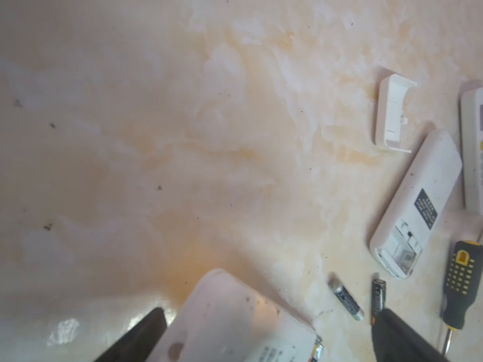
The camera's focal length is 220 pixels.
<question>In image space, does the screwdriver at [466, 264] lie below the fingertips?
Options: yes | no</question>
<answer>no</answer>
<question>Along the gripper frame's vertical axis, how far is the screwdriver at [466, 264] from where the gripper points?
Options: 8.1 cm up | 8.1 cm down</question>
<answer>8.1 cm down</answer>
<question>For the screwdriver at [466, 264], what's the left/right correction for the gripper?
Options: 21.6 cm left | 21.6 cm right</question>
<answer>21.6 cm right</answer>
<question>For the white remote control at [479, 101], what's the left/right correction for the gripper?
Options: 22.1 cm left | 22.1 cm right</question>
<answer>22.1 cm right</answer>
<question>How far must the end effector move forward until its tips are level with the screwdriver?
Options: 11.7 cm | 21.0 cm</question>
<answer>11.7 cm</answer>
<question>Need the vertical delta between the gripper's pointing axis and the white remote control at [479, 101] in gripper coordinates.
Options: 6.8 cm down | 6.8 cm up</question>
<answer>6.8 cm up</answer>
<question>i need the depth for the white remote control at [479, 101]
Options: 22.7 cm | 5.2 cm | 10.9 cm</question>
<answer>22.7 cm</answer>
